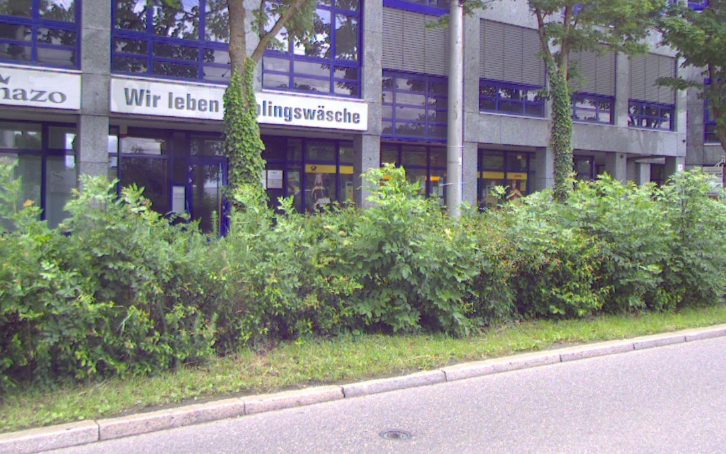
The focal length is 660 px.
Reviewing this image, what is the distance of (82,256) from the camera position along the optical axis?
5.04 meters

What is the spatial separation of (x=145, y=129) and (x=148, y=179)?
1.29 metres

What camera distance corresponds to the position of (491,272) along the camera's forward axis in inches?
290

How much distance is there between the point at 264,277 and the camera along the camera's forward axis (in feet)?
18.6

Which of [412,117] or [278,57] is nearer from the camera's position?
[278,57]

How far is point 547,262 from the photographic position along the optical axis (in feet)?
25.9

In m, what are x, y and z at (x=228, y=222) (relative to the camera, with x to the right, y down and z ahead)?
(-1.18, -0.04, 5.72)

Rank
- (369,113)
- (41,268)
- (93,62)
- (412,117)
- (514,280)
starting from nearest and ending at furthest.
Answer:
1. (41,268)
2. (514,280)
3. (93,62)
4. (369,113)
5. (412,117)

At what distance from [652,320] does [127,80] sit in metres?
11.2

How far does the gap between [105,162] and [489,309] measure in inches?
500

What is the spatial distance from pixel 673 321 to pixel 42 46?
1251 centimetres

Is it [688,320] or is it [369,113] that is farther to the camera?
[369,113]

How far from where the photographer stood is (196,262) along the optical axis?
5814 mm

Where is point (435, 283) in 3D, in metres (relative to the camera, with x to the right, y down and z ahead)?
(0.71, 0.55, 6.81)

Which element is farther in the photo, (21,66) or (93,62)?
(93,62)

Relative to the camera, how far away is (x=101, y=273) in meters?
4.94

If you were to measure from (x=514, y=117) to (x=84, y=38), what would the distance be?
1349 cm

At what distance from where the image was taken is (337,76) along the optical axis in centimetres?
1776

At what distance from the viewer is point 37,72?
1301 cm

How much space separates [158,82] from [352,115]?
212 inches

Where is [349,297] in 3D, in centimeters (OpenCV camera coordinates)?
(-15, 66, 657)

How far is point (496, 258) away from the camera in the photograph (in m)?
7.26

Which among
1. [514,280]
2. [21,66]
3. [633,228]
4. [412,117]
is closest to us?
[514,280]
